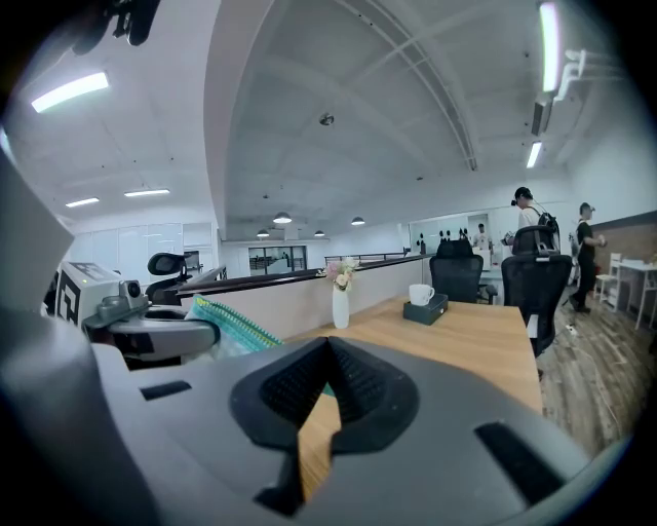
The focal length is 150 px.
Prompt: How do point (422, 341) and point (357, 158) compare, which is closer to the camera?
Response: Comparing how far point (422, 341) and point (357, 158) are from the camera, the nearer is point (422, 341).

Prompt: Quick check: how far is point (422, 341) from point (468, 300)? No need to be exact.
Response: The segment joining point (422, 341) and point (468, 300) has a length of 1086 millimetres.

Prompt: Can you tell if point (368, 301) is more than 400 millimetres away from the camera?
Response: Yes.

Prompt: Let me know the depth of point (470, 260). No need to be exact.
Response: In camera coordinates, point (470, 260) has a depth of 1094 millimetres.

Prompt: Say whether point (308, 343) sits closer to the lens than point (468, 300) does.
Response: Yes.

Prompt: How far is point (434, 145) away from point (470, 260)? No need to be exact.
Response: The direct distance between point (434, 145) and point (470, 260) works out to 3384 millimetres.

